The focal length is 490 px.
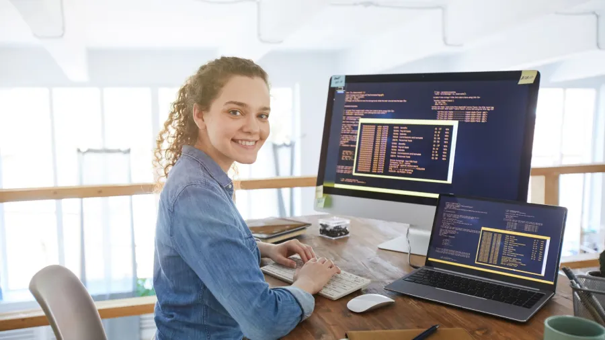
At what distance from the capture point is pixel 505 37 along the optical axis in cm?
562

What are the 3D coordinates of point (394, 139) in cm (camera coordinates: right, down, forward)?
(26, -9, 139)

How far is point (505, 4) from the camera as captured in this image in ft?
12.8

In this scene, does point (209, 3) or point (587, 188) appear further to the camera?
point (587, 188)

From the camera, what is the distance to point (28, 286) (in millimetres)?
917

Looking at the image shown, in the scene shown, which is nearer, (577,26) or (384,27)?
(577,26)

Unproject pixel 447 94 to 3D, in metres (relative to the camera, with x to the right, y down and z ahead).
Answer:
(0.40, -0.21, 1.33)

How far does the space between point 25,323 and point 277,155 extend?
6083mm

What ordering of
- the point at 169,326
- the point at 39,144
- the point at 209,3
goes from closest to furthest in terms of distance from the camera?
the point at 169,326, the point at 209,3, the point at 39,144

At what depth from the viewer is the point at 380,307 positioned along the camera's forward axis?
961 millimetres

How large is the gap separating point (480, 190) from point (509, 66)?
4934 mm

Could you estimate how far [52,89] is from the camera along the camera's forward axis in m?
6.77

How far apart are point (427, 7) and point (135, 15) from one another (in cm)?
295

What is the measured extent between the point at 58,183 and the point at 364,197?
6609mm

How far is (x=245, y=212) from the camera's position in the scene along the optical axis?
7090mm

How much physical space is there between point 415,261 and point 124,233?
5101 millimetres

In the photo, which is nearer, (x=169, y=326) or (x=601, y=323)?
(x=601, y=323)

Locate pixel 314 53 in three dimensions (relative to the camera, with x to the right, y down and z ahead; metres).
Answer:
(0.20, -1.85, 7.71)

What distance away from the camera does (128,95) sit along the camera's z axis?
705 centimetres

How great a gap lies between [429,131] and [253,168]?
644 centimetres

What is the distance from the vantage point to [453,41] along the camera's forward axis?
185 inches

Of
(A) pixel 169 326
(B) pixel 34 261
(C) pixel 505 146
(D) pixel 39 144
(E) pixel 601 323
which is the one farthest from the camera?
(D) pixel 39 144

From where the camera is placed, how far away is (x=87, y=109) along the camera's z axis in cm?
692
